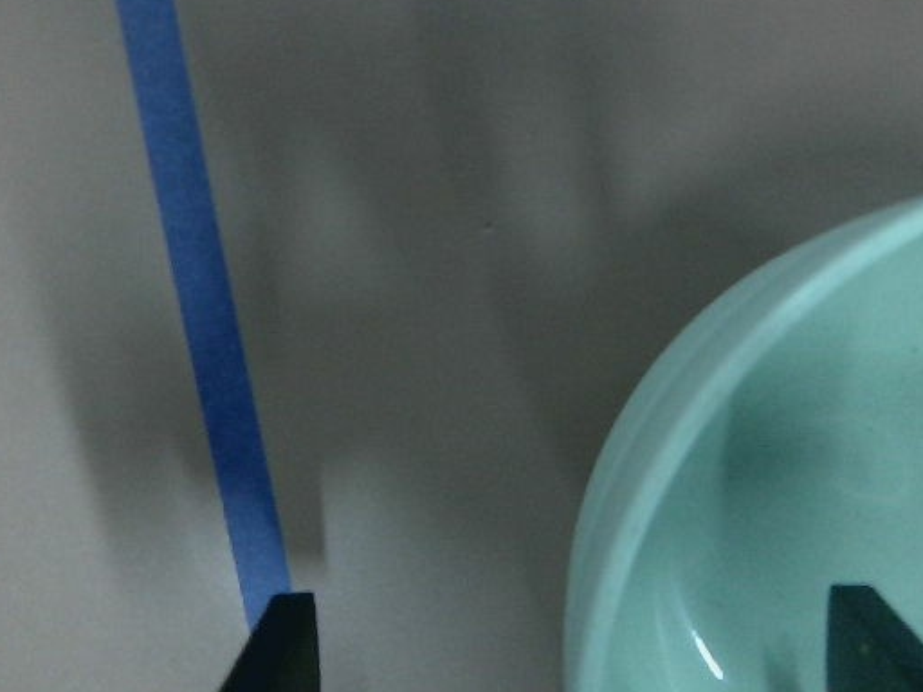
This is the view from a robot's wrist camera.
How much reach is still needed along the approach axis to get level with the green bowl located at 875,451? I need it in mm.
21 mm

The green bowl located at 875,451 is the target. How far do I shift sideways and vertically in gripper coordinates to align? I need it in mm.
right 67 mm, then up 25 mm

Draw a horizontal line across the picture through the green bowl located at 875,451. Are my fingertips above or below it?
below

